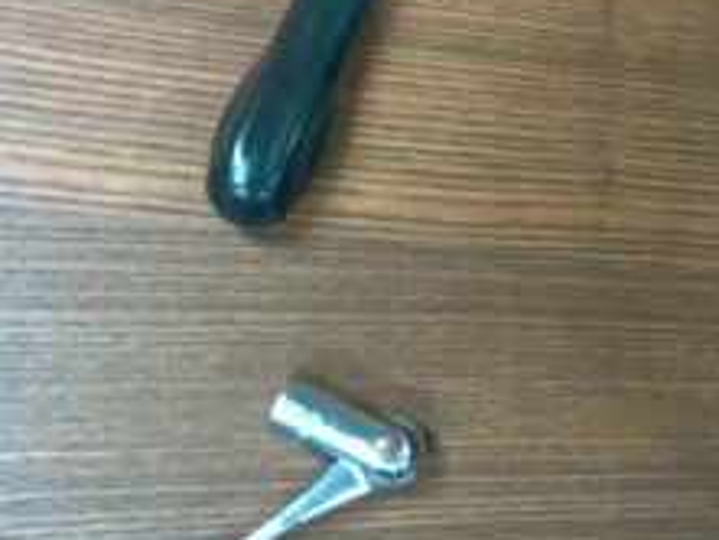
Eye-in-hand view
(1) Estimate the distance that separates the spot at pixel [135, 356] and the spot at pixel [541, 128]. Give it in cm.
Solution: 11.2 centimeters.
(2) How far off is the spot at pixel [408, 21] from the spot at pixel [522, 193] in cm?
Solution: 5.2 centimeters.
(3) How distant is the spot at pixel [17, 27] from the spot at pixel [183, 317] in cm?
Solution: 7.5 centimeters.
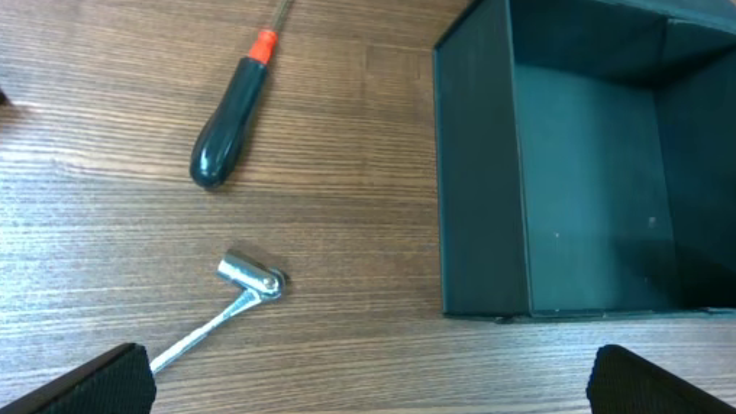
(4) Estimate the distance that separates the spot at pixel [638, 187] and the spot at pixel [545, 374]. Give it in cm.
Solution: 16.0 centimeters.
(5) How far off is the spot at pixel [384, 49] from the spot at pixel [400, 175] in cm?
Solution: 8.5 centimeters.
(6) How distant is the spot at pixel [126, 193] from the spot at pixel [113, 395] in cm?
Solution: 18.1 centimeters.
